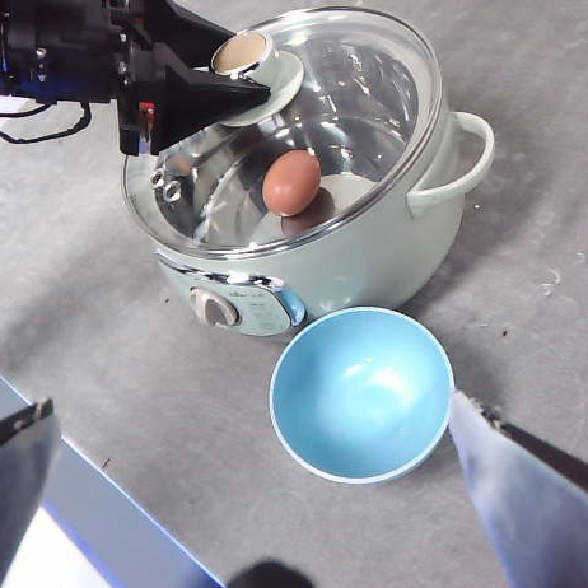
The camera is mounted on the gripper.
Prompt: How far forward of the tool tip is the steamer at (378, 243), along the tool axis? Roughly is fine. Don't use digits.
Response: nine inches

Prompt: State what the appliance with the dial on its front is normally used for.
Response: Cooking food

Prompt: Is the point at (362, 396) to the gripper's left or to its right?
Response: right

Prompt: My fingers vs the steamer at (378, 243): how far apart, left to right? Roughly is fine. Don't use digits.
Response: three inches to the right

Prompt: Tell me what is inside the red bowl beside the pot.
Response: The bowl beside the pot is light blue, not red, and it is empty.

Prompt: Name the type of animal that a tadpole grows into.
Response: A tadpole grows into an amphibian such as a frog or toad.

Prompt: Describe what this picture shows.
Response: A black robotic gripper holds the knob of a clear lid over a pale green electric pot, with a brown egg visible there and an empty light blue bowl in front on a grey surface.

